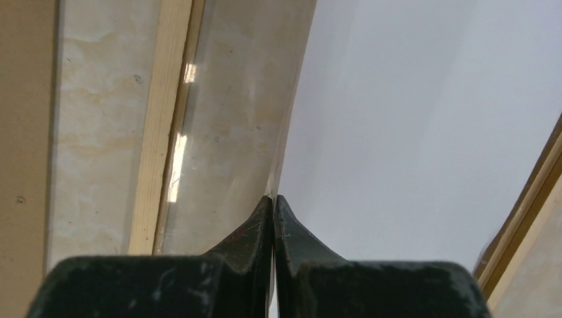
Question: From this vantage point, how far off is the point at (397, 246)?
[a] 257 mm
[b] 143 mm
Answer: a

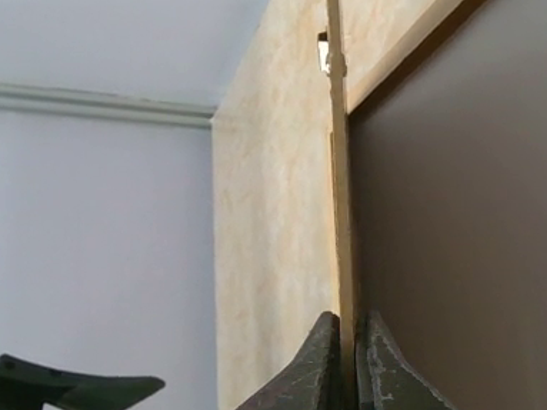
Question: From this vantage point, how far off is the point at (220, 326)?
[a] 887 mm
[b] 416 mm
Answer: a

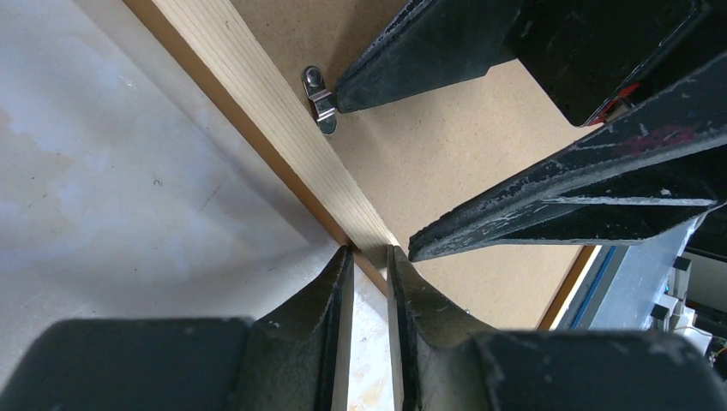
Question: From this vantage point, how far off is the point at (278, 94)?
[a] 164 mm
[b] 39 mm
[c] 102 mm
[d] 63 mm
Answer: c

